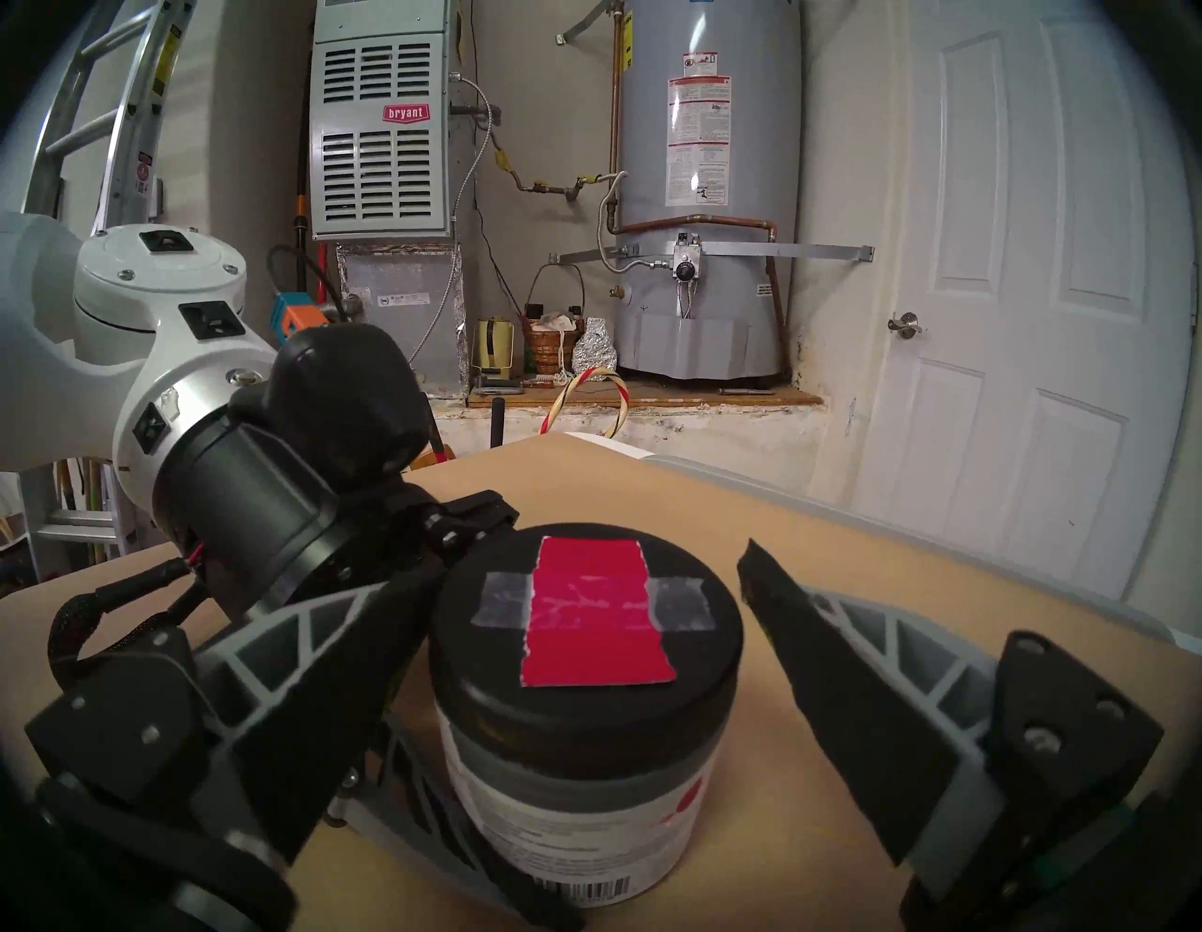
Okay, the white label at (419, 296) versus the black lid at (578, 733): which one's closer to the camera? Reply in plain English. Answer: The nearer one is the black lid.
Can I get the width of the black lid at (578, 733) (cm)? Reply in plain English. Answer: My estimate is 6.2 centimetres.
